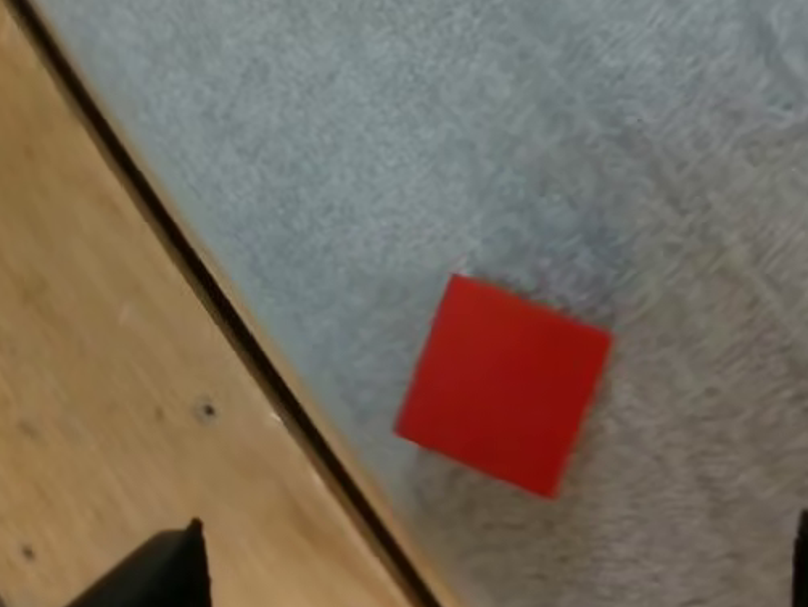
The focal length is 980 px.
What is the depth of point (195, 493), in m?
0.276
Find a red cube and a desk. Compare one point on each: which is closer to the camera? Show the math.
Red cube: pixel (504, 384), depth ~ 22.0 cm
Desk: pixel (47, 317), depth ~ 28.3 cm
Depths: 22.0 < 28.3
Answer: red cube
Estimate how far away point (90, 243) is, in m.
0.280
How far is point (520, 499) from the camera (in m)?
0.260
